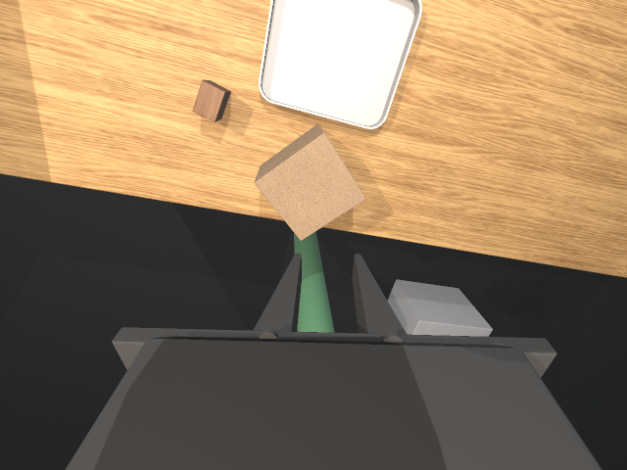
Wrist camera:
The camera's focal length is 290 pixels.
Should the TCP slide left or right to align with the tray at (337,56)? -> Right, no doubt.
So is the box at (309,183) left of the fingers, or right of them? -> Left, that's it.
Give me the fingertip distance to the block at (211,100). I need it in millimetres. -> Distance is 346 millimetres.
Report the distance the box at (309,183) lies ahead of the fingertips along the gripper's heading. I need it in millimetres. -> Approx. 265 millimetres.
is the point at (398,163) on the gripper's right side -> Yes.
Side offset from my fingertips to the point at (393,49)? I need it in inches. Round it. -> Roughly 4 inches to the right for the point at (393,49).
